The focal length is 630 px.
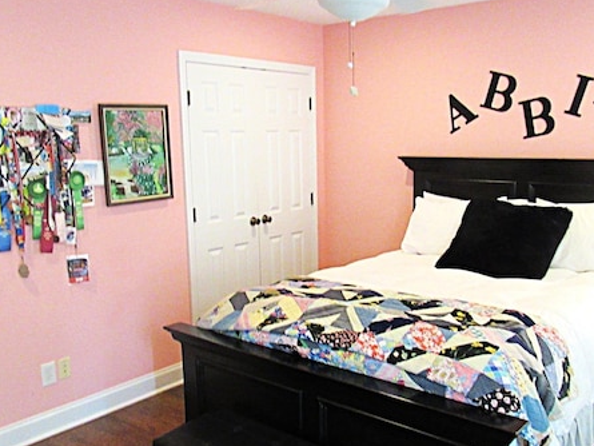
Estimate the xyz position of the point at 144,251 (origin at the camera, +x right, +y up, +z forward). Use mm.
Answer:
(-906, -173, 3759)

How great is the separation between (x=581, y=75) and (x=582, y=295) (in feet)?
5.00

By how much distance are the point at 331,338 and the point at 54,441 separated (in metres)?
1.76

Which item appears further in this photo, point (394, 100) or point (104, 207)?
point (394, 100)

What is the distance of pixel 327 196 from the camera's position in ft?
16.7

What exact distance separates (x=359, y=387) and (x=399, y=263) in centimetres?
151

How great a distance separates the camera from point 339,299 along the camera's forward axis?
9.13ft

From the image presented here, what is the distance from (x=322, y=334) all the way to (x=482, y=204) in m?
1.68

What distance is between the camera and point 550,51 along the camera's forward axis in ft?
12.6

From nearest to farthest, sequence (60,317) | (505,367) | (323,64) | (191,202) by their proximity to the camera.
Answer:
(505,367), (60,317), (191,202), (323,64)

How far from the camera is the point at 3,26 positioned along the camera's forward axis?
10.0 feet

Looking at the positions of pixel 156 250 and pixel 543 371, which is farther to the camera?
pixel 156 250

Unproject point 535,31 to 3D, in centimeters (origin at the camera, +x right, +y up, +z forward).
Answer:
(148, 118, 387)

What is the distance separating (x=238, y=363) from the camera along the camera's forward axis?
275 cm

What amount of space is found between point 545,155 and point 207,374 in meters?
2.50

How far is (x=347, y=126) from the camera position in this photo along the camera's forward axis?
4.88 meters

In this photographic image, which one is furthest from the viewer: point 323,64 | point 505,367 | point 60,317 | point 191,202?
point 323,64

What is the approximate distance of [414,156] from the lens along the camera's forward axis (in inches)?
177

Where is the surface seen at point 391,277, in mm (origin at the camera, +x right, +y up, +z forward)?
(513, -293, 3356)

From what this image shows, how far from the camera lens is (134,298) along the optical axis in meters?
3.74

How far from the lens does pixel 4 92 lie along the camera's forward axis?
3082 millimetres

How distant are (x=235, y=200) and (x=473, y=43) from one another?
1.90m

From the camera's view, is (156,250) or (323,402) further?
(156,250)
